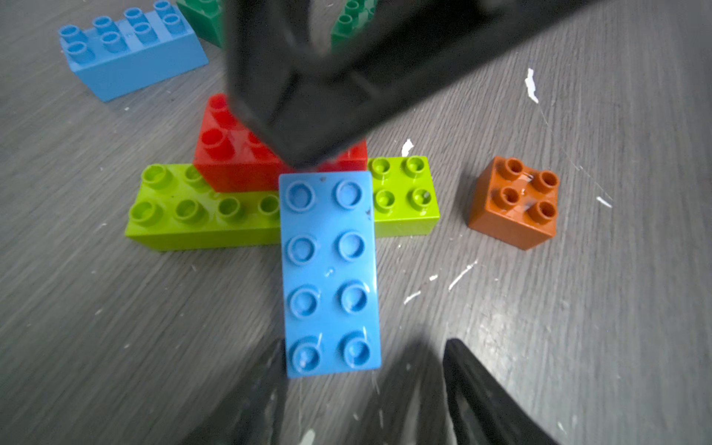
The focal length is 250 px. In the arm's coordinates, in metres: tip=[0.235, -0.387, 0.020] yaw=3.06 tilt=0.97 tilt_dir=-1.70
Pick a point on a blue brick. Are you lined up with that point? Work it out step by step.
Blue brick: pixel (329, 273)
Spot straight below the gripper: (362, 354)
Gap right in the image ≈ -0.012 m
Gap up in the image ≈ 0.021 m
Image right, in the arm's axes = (cos(yaw), sin(yaw)) = (cos(3.06), sin(3.06)) = (-0.997, 0.082)
Image up, in the arm's axes = (-sin(yaw), cos(yaw)) = (-0.082, -0.997)
Move = gap right · image right + gap up · image up = -0.012 · (-0.997, 0.082) + 0.021 · (-0.082, -0.997) = (0.010, -0.022) m
New position = tip + move = (0.235, -0.387) + (0.010, -0.022) = (0.245, -0.409) m
Distance to move = √(0.010² + (-0.022)²) = 0.024 m
Lined up (within 0.02 m)? 0.024 ≥ 0.02, so no
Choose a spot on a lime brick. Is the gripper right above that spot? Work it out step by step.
Lime brick: pixel (200, 216)
Spot straight below the gripper: (362, 354)
Gap right in the image ≈ -0.065 m
Gap up in the image ≈ 0.044 m
Image right, in the arm's axes = (cos(yaw), sin(yaw)) = (cos(3.06), sin(3.06)) = (-0.997, 0.082)
Image up, in the arm's axes = (-sin(yaw), cos(yaw)) = (-0.082, -0.997)
Move = gap right · image right + gap up · image up = -0.065 · (-0.997, 0.082) + 0.044 · (-0.082, -0.997) = (0.061, -0.049) m
New position = tip + move = (0.235, -0.387) + (0.061, -0.049) = (0.296, -0.436) m
Distance to move = √(0.061² + (-0.049)²) = 0.078 m
Lined up (within 0.02 m)? 0.078 ≥ 0.02, so no
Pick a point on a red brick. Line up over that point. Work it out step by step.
Red brick: pixel (230, 154)
Spot straight below the gripper: (362, 354)
Gap right in the image ≈ -0.049 m
Gap up in the image ≈ 0.058 m
Image right, in the arm's axes = (cos(yaw), sin(yaw)) = (cos(3.06), sin(3.06)) = (-0.997, 0.082)
Image up, in the arm's axes = (-sin(yaw), cos(yaw)) = (-0.082, -0.997)
Move = gap right · image right + gap up · image up = -0.049 · (-0.997, 0.082) + 0.058 · (-0.082, -0.997) = (0.044, -0.062) m
New position = tip + move = (0.235, -0.387) + (0.044, -0.062) = (0.279, -0.449) m
Distance to move = √(0.044² + (-0.062)²) = 0.076 m
Lined up already (within 0.02 m)? 0.076 ≥ 0.02, so no
